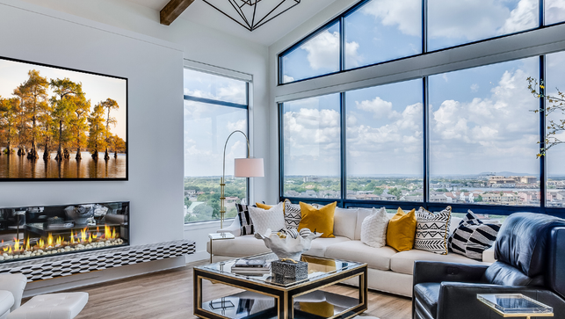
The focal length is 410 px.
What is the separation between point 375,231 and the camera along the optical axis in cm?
462

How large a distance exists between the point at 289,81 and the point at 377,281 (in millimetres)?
3738

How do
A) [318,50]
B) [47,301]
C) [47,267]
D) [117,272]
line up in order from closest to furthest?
1. [47,301]
2. [47,267]
3. [117,272]
4. [318,50]

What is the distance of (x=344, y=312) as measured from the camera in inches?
129

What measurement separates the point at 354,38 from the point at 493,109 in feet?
7.47

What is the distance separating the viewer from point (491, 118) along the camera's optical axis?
4546mm

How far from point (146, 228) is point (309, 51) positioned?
358 centimetres

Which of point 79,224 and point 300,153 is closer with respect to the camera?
point 79,224

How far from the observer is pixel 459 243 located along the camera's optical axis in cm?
406

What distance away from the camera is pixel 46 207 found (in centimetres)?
443

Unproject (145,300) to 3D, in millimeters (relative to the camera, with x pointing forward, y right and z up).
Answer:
(4087, -1329, -1383)

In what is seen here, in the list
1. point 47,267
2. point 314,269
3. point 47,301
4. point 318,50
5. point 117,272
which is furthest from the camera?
point 318,50

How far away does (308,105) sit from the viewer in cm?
656

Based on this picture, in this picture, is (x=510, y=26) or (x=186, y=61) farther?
(x=186, y=61)

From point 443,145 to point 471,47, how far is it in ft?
3.86

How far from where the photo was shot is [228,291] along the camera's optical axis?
4.29 metres

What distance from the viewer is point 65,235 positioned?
15.0 feet

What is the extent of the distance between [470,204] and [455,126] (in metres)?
0.94

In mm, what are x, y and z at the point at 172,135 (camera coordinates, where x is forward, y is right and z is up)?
(5563, -1445, 312)

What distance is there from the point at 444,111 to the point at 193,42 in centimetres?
355

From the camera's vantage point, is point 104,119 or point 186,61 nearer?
point 104,119

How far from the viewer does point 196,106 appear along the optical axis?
6.11 meters

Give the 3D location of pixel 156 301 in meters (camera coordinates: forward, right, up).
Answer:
(4.06, -1.21, -1.38)
